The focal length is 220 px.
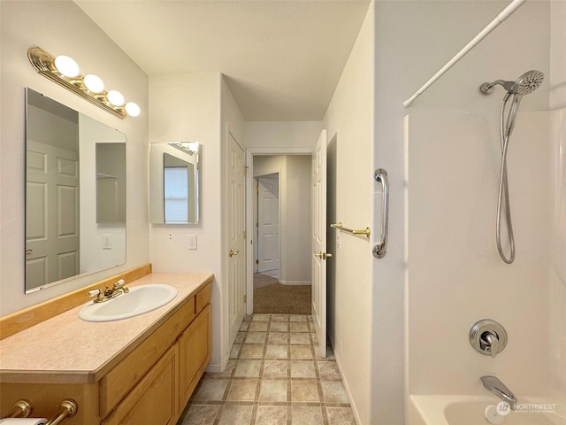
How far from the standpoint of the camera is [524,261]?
109 cm

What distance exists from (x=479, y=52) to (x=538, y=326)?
141 centimetres

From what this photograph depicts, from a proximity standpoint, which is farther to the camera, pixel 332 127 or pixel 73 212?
pixel 332 127

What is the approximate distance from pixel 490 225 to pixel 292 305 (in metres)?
2.50

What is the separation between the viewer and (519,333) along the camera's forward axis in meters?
1.08

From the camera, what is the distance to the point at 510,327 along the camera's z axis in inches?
42.9

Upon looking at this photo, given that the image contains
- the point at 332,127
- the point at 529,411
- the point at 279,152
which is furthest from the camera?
the point at 279,152

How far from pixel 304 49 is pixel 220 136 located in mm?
874

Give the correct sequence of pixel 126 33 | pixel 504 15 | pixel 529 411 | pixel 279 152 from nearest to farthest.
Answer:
pixel 504 15 → pixel 529 411 → pixel 126 33 → pixel 279 152

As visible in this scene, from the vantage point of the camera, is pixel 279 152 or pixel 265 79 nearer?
pixel 265 79

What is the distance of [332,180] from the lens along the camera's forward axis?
2.35m

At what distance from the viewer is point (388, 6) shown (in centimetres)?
114

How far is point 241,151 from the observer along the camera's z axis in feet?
8.38

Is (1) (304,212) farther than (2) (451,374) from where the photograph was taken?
Yes

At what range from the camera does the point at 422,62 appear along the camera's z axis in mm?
1147

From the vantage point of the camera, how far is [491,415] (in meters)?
1.00

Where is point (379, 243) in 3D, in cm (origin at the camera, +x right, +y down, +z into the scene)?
(50, 16, 113)

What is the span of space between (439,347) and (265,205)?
392 cm

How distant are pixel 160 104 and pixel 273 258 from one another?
3692 millimetres

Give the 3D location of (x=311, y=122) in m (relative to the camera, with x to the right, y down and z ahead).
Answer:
(0.36, -1.13, 2.74)

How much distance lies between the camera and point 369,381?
1152 mm

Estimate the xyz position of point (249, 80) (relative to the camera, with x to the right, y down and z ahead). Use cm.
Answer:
(-29, -115, 190)

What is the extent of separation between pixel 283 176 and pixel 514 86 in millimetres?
3124
